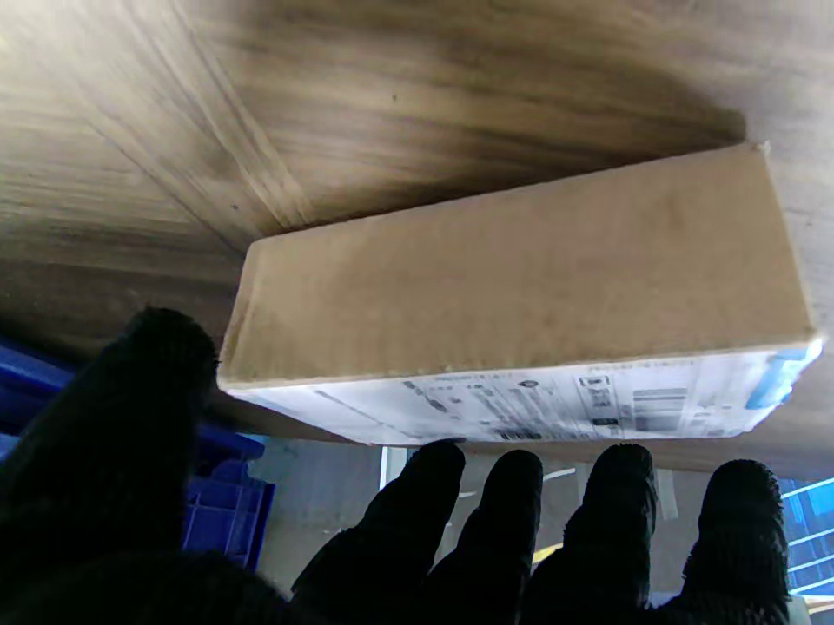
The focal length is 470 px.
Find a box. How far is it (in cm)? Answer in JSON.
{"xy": [575, 309], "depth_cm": 8.3}
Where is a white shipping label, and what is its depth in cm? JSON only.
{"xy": [703, 396], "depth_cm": 8.9}
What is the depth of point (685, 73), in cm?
8.6
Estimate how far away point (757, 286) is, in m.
0.075
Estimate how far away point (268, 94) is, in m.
0.095
